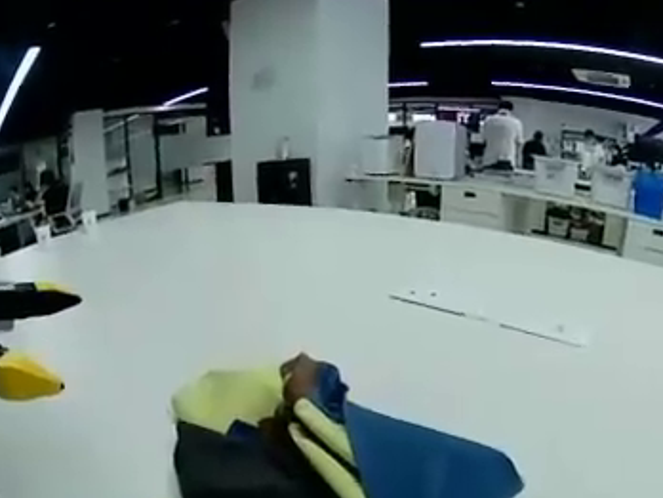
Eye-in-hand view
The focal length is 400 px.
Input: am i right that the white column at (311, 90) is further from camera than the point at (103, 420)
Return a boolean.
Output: true
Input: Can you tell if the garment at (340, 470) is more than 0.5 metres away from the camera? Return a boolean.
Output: false
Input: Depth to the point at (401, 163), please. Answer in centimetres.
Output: 272.7 centimetres
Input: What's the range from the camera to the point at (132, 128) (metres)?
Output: 6.090 metres
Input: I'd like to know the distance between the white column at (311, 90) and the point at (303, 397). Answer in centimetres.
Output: 290.9 centimetres
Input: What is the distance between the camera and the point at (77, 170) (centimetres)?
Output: 548.9 centimetres
